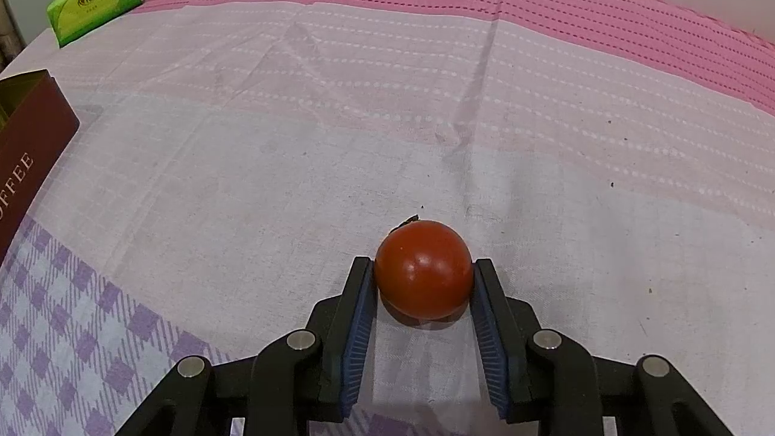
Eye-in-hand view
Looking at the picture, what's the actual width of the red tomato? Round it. 3 centimetres
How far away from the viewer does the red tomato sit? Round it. 10 centimetres
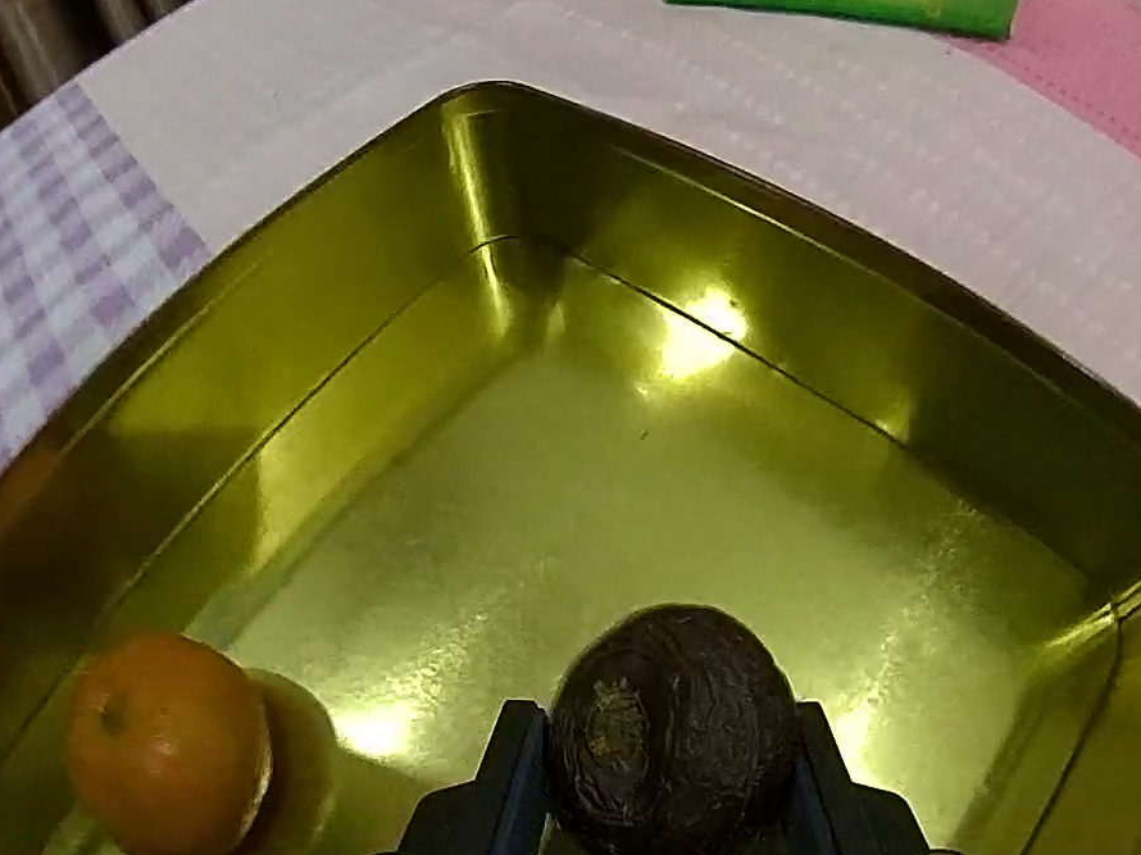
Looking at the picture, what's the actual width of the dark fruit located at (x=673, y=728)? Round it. 4 centimetres
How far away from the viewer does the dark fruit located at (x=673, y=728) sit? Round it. 10 centimetres
